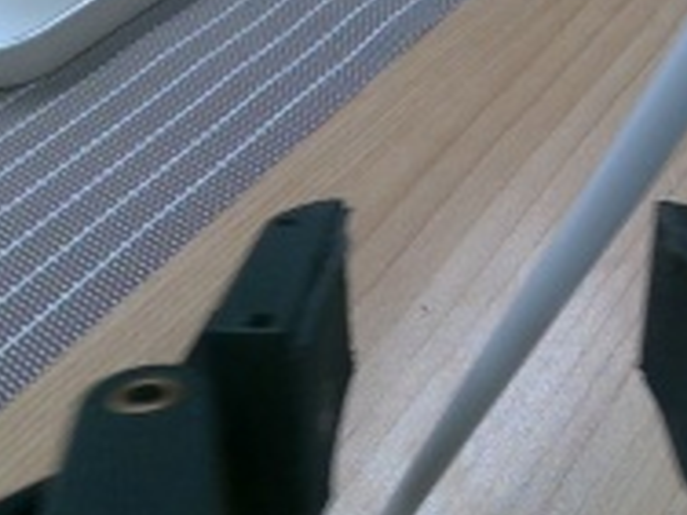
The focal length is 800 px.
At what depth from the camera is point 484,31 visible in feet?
0.833

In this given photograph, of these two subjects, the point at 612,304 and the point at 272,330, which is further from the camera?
the point at 612,304

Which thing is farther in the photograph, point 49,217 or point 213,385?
point 49,217

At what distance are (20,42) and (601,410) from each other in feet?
0.636

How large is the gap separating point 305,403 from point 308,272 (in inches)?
0.64

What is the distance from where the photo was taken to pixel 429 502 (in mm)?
161

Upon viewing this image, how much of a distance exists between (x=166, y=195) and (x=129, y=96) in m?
0.046

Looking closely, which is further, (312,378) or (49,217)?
(49,217)

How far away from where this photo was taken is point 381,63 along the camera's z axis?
9.84 inches

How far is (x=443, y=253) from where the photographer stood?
0.200 m

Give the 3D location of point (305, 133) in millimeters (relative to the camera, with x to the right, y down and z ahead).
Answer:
(-10, -36, 235)

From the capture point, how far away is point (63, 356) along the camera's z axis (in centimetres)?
19.8

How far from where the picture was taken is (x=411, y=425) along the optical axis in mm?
173

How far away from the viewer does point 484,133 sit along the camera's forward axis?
0.225 metres

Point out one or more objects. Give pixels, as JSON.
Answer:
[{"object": "white chopstick", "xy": [626, 169]}]

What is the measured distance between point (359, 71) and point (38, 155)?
9.7 centimetres

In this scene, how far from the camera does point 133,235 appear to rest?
21.9cm

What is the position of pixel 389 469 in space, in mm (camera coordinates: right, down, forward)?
(10, 45, 167)
